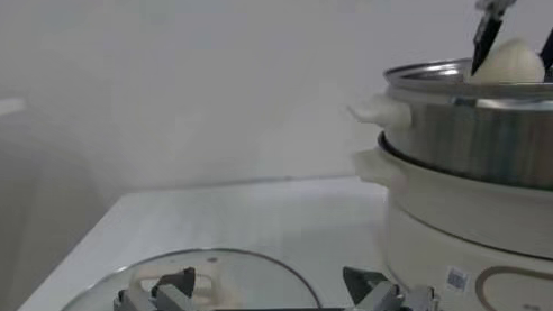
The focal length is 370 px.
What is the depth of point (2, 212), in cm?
77.6
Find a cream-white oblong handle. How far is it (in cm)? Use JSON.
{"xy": [380, 111], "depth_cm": 34.1}
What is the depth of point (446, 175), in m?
0.301
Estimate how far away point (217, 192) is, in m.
0.712
